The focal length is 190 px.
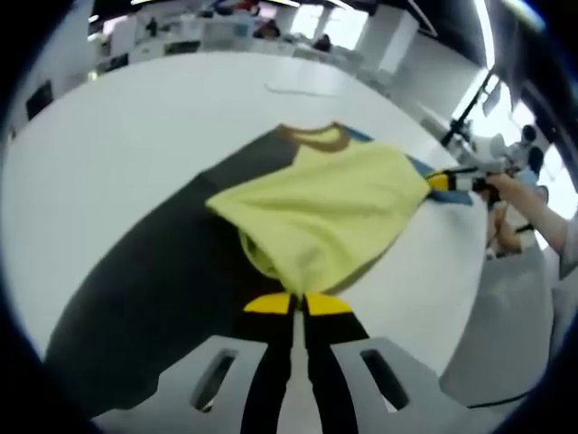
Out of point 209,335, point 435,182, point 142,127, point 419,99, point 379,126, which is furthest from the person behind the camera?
point 419,99

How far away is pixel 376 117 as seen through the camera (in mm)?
471

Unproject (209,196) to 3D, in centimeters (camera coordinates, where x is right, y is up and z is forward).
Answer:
(-8.0, 1.4, 16.4)

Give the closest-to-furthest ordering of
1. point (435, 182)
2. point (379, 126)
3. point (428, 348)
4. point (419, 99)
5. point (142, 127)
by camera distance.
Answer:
point (428, 348) → point (142, 127) → point (435, 182) → point (379, 126) → point (419, 99)

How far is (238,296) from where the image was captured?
0.124 m

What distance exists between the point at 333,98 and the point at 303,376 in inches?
22.58

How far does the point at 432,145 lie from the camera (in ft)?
1.840

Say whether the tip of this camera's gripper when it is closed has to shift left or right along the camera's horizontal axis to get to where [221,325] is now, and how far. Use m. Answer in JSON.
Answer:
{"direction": "left", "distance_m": 0.048}

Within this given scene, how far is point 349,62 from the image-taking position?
1.933 meters

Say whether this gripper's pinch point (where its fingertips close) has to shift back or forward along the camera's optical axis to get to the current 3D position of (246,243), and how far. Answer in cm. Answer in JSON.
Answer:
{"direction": "forward", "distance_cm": 2.2}

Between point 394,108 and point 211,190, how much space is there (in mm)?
848

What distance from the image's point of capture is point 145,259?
0.368ft

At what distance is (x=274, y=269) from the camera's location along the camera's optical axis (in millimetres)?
140

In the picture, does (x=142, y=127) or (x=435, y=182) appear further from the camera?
(x=435, y=182)

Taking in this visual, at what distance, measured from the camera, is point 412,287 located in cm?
17.1

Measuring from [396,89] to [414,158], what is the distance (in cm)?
485.6

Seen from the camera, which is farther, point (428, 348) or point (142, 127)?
point (142, 127)

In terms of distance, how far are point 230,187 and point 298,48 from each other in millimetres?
2579

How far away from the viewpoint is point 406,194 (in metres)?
0.244

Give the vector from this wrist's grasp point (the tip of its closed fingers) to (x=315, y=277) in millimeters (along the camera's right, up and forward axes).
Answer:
(17, 1, 16)

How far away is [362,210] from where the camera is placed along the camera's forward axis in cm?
19.6

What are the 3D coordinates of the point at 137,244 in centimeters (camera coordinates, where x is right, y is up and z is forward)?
(-12.9, -2.6, 11.6)

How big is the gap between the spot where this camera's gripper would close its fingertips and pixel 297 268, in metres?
0.014

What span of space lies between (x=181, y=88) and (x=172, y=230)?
351 mm

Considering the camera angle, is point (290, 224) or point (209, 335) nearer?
point (209, 335)

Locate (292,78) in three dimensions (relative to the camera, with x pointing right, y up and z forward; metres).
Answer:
(-0.012, 0.412, 0.488)

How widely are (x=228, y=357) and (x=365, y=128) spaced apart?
44.7 cm
